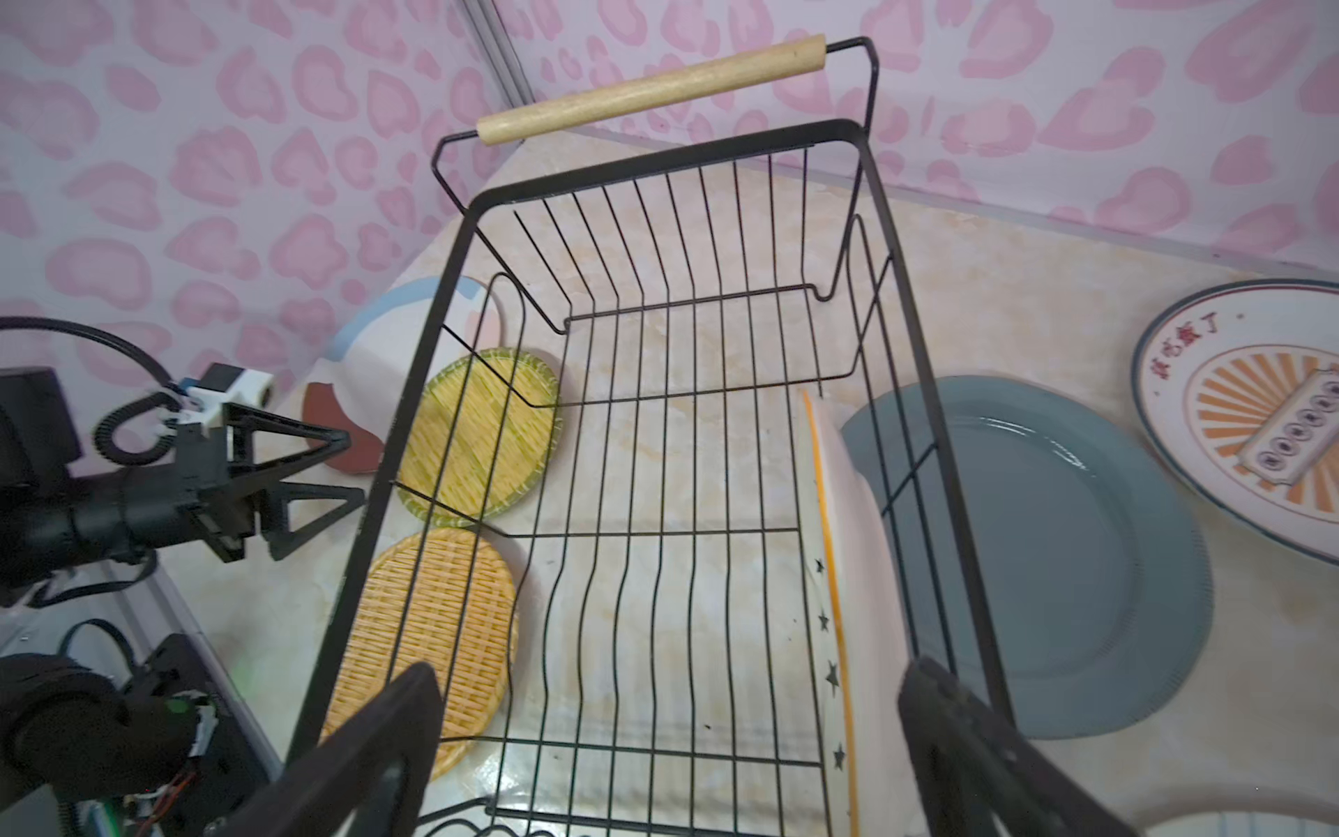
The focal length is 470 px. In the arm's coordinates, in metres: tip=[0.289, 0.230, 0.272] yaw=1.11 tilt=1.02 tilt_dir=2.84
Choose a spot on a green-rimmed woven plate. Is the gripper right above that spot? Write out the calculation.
Green-rimmed woven plate: at (523, 446)
Going straight down, the gripper lands at: (763, 706)
Offset right in the image: about -0.200 m
Offset up in the image: about 0.204 m
Image right, in the arm's axes = (cos(yaw), sin(yaw)) = (cos(1.11), sin(1.11)) = (0.445, 0.896)
Image up, in the arm's axes = (-sin(yaw), cos(yaw)) = (-0.896, 0.445)
Move = offset right * image right + offset up * image up = -0.200 * (0.445, 0.896) + 0.204 * (-0.896, 0.445) = (-0.272, -0.088) m
Target = tip + move = (0.289, 0.230) + (-0.272, -0.088) = (0.017, 0.142) m
Length of the move = sqrt((-0.272)^2 + (-0.088)^2) = 0.286 m
Lined up (within 0.02 m)? 0.286 >= 0.02, so no
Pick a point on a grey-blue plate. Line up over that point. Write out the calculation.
Grey-blue plate: at (1090, 547)
Going straight down, the gripper lands at: (763, 706)
Offset right in the image: about 0.218 m
Offset up in the image: about 0.080 m
Image right, in the arm's axes = (cos(yaw), sin(yaw)) = (cos(1.11), sin(1.11)) = (0.445, 0.896)
Image up, in the arm's axes = (-sin(yaw), cos(yaw)) = (-0.896, 0.445)
Move = offset right * image right + offset up * image up = 0.218 * (0.445, 0.896) + 0.080 * (-0.896, 0.445) = (0.025, 0.231) m
Target = tip + move = (0.289, 0.230) + (0.025, 0.231) = (0.314, 0.461) m
Length of the move = sqrt(0.025^2 + 0.231^2) = 0.232 m
Already lined up (within 0.02 m)? 0.232 >= 0.02, so no
